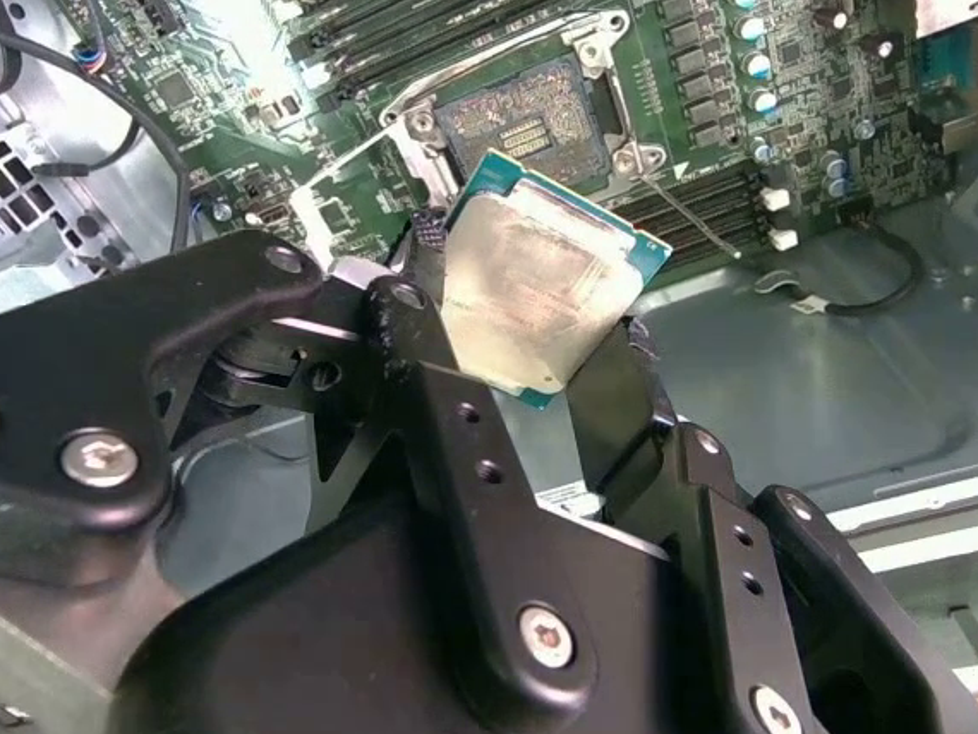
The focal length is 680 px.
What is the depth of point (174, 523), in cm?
33.2
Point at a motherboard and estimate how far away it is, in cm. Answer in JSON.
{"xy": [721, 71], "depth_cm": 26.0}
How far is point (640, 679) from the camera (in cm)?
7.1
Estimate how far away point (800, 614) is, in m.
0.100
